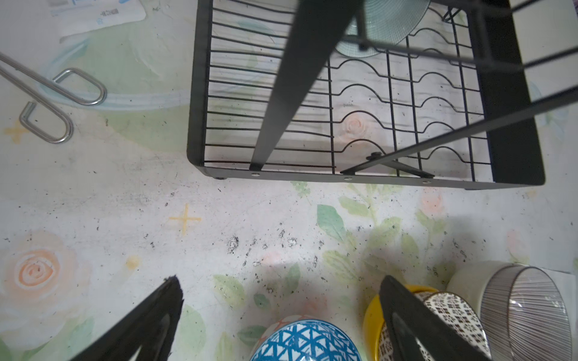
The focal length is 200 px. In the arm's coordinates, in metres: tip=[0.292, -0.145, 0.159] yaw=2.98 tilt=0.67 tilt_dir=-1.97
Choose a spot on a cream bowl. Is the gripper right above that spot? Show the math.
Cream bowl: pixel (466, 281)
Spot straight below the gripper: (256, 245)
Gap right in the image ≈ 0.246 m
Gap up in the image ≈ -0.040 m
Image right, in the arm's axes = (cos(yaw), sin(yaw)) = (cos(2.98), sin(2.98)) = (-0.987, 0.161)
Image up, in the arm's axes = (-sin(yaw), cos(yaw)) = (-0.161, -0.987)
Move = gap right × image right + gap up × image up = 0.246 × (-0.987, 0.161) + (-0.040) × (-0.161, -0.987) = (-0.236, 0.079) m
New position = tip + move = (0.292, -0.145) + (-0.236, 0.079) = (0.056, -0.066) m
Distance to move = √((-0.236)² + 0.079²) = 0.249 m
Lined up (within 0.02 m)? 0.249 ≥ 0.02, so no
